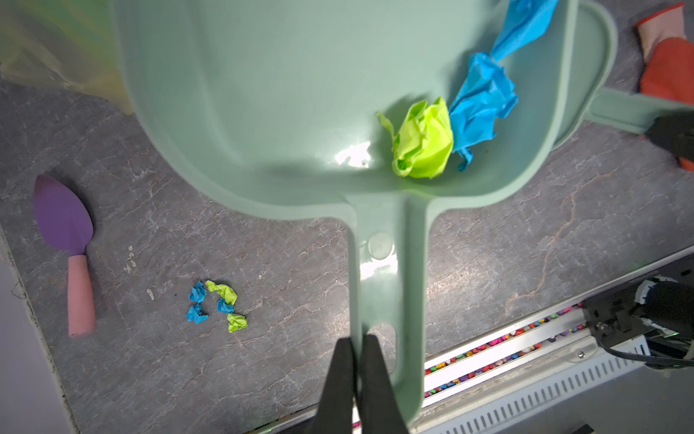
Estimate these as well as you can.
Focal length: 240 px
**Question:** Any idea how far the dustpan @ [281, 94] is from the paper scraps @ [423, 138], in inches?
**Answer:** 2.3 in or so.

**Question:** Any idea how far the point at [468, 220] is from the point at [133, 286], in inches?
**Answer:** 19.7 in or so.

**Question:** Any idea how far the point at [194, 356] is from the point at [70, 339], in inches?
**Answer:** 7.2 in or so.

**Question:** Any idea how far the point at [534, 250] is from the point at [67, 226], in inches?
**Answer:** 26.7 in or so.

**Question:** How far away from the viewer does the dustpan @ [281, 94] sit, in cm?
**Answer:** It's about 9.7 cm away.

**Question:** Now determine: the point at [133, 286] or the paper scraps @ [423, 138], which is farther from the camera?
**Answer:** Farther: the point at [133, 286]

